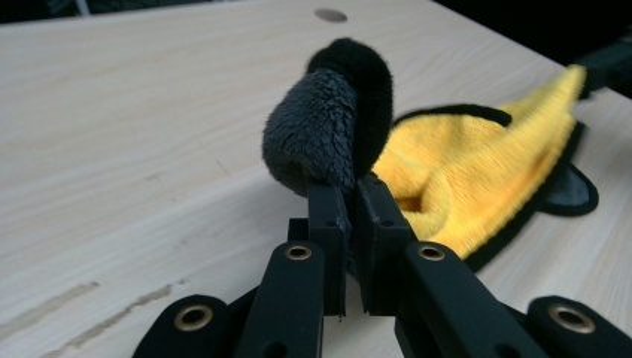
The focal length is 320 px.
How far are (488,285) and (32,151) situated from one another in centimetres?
32.2

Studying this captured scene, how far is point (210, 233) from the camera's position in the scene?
202mm

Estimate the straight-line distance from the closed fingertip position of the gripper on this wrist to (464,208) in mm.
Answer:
126

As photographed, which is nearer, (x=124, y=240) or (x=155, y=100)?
(x=124, y=240)

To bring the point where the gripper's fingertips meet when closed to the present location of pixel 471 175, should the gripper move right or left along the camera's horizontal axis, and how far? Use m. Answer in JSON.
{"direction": "right", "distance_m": 0.091}

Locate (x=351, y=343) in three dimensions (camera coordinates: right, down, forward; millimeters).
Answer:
(20, 89, 172)

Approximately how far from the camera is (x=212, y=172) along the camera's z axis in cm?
23.6

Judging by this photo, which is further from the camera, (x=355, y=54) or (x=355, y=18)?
(x=355, y=18)

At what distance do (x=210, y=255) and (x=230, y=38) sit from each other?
0.931 ft

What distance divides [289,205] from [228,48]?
0.227m

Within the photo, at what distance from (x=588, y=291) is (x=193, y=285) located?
0.257 m

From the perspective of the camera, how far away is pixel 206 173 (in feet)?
0.768

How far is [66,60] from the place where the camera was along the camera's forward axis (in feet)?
0.978

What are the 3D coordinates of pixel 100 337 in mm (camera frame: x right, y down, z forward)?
(-103, 77, 154)

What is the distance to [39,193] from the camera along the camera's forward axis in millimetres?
201

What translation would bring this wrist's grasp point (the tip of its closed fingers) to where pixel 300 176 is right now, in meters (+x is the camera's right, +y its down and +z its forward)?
(-0.016, -0.007, 0.004)

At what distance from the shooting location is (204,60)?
0.335 meters

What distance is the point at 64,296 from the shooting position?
0.538 feet

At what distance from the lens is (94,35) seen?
0.336 metres

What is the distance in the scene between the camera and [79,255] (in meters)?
0.179

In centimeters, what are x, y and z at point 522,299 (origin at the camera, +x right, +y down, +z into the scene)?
(13.4, 7.8, 20.7)

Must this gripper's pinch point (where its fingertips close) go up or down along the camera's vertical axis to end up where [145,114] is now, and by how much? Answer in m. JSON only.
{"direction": "up", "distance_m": 0.060}

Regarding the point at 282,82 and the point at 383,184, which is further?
the point at 282,82

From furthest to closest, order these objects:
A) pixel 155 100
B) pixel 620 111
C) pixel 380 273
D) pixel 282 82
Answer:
pixel 620 111
pixel 282 82
pixel 155 100
pixel 380 273

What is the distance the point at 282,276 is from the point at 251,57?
335 mm

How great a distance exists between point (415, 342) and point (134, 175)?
21.5 centimetres

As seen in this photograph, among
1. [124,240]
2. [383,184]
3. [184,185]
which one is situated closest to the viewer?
[383,184]
